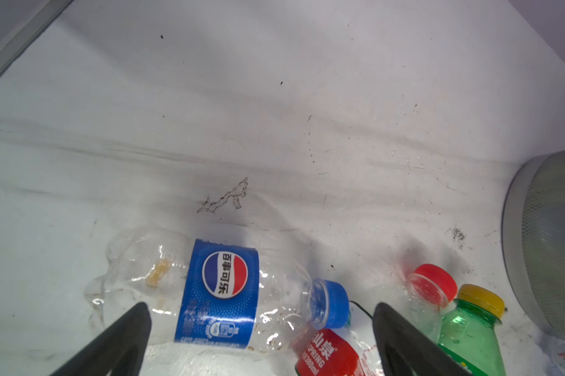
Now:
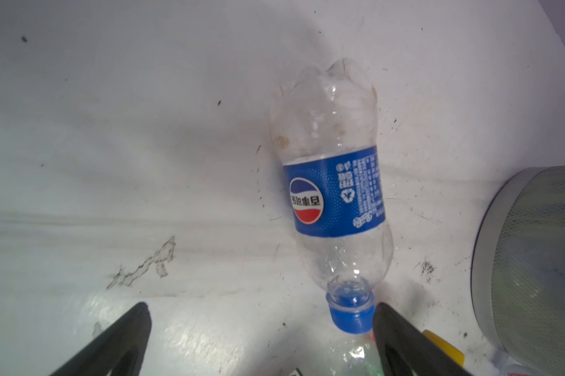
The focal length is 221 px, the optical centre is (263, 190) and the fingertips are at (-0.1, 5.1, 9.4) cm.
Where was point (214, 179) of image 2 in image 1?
[276, 137]
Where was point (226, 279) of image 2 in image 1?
[285, 218]
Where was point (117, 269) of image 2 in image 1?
[205, 198]
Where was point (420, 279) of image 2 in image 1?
[453, 245]
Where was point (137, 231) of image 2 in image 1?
[221, 170]
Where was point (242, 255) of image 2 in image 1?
[297, 200]
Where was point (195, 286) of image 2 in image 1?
[261, 220]
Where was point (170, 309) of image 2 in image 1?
[242, 236]
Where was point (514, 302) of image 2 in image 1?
[549, 268]
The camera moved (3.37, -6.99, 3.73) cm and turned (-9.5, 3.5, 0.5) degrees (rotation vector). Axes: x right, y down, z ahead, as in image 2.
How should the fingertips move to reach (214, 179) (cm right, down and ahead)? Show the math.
In image 1: (276, 137)
Lens distortion: small
With the camera's turn undone = (276, 137) rotated by (9.5, -3.5, -0.5) degrees = (262, 96)
Disparity in y = 96 − 179 = -83 px
Pixels from centre = 96 − 190 = -94 px
Depth = (focal length × move down − pixels from centre × move ahead) / disparity = (221 × (-6.99) − (-94) × 3.73) / (-83) = (-1544.79 − (-350.62)) / (-83) = -1194.17 / (-83) = 14.4 cm
Right of the camera = (x − centre x) × depth / focal length = (214 − 263) × 14.4 / 221 = -3.2 cm
Down from the camera = (y − centre y) × depth / focal length = (179 − 190) × 14.4 / 221 = -0.7 cm
Offset = (right, down, depth) − fingertips = (-3.2, -0.7, 14.4) − (-0.1, 5.1, 9.4) = (-3.1, -5.8, 5.0) cm
If I closed now, would that point be between the fingertips? no
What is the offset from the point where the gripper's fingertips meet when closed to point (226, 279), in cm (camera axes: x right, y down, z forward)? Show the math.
In image 1: (285, 218)
Lens distortion: small
With the camera's turn undone = (285, 218) rotated by (9.5, -3.5, -0.5) degrees = (271, 181)
Disparity in y = 181 − 279 = -98 px
Pixels from centre = 181 − 190 = -9 px
Depth = (focal length × move down − pixels from centre × move ahead) / disparity = (221 × (-6.99) − (-9) × 3.73) / (-98) = (-1544.79 − (-33.57)) / (-98) = -1511.22 / (-98) = 15.4 cm
Right of the camera ≈ -2.6 cm
Down from the camera ≈ 5.8 cm
Offset = (right, down, depth) − fingertips = (-2.6, 5.8, 15.4) − (-0.1, 5.1, 9.4) = (-2.5, 0.7, 6.0) cm
If I closed now, would that point be between the fingertips? no
